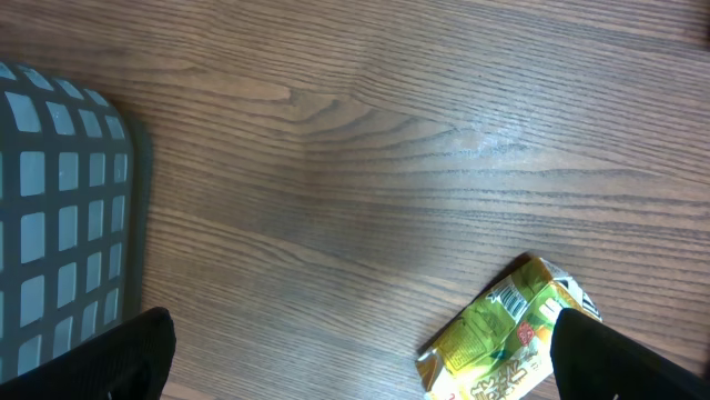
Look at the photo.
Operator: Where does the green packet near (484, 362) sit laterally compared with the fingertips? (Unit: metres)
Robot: Roughly 0.092 m right.
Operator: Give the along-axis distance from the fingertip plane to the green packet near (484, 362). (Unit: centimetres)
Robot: Close to 10.9 cm.
